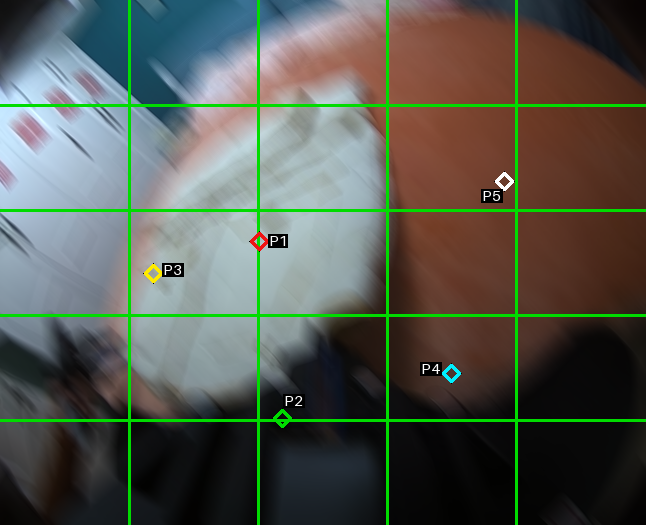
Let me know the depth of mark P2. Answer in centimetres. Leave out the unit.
6.9
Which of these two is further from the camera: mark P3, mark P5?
mark P3
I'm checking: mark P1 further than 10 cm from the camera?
yep
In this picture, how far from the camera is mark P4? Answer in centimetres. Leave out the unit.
13.2
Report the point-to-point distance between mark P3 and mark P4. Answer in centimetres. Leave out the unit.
47.9
